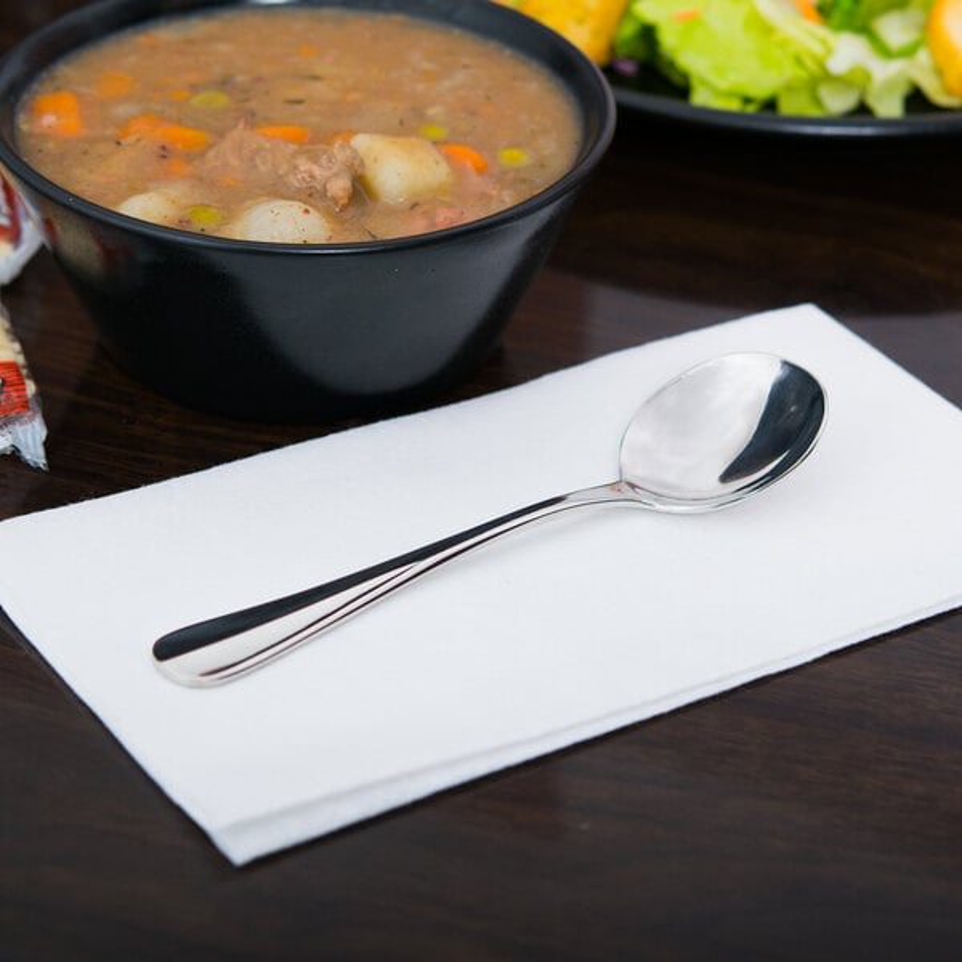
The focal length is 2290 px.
Query: quick check: the soup @ (297,124) or the spoon handle @ (337,598) closer to cam?
Result: The spoon handle
Query: Which object is longer along its longest side, the meat chunk @ (286,164) or the spoon @ (659,473)?
Result: The spoon
Query: How far would I have to move to get from the potato chunk @ (279,223) to the soup @ (297,124) in a straight line?
Result: 59 mm
Query: Need to know how long the spoon handle @ (337,598) is before moving on.
Result: 96 mm
Query: Need the bigger of the soup @ (297,124) and the carrot slice @ (165,132).
Result: The soup
Query: Sanity check: how long is the potato chunk @ (279,223) really?
Result: 21 mm
